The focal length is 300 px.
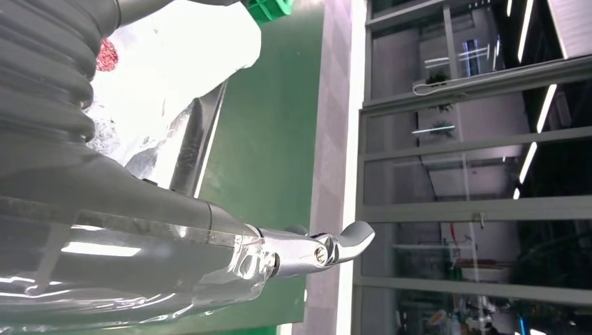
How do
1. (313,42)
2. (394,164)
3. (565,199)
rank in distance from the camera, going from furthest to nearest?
1. (394,164)
2. (565,199)
3. (313,42)

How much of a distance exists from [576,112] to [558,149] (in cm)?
30.1

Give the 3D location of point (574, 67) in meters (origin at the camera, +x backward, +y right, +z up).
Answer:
(-2.108, 1.979, 0.730)

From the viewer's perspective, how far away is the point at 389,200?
2.69m

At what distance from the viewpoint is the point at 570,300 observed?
1857 millimetres

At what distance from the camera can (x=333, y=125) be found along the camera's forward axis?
2.47 metres

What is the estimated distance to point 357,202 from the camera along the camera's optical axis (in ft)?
8.84

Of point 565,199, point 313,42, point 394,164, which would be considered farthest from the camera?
point 394,164

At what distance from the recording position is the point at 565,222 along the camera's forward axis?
2012 mm

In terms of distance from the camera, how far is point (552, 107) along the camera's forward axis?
7.557ft

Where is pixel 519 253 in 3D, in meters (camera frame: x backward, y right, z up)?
(-2.082, 1.571, -0.584)

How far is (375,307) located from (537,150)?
1.74m

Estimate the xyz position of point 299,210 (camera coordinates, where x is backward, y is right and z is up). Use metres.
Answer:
(-0.606, 0.007, -0.080)

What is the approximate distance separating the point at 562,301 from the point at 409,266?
929mm

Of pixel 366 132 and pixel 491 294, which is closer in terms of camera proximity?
pixel 491 294

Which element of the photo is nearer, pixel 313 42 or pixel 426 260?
pixel 313 42

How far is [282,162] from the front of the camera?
0.58m

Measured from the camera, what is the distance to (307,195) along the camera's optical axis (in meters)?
0.64

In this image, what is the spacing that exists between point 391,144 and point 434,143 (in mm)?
381

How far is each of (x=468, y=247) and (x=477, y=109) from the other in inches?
47.11

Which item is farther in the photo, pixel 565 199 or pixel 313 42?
pixel 565 199

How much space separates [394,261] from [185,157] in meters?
2.47

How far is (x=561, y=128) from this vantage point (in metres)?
2.23
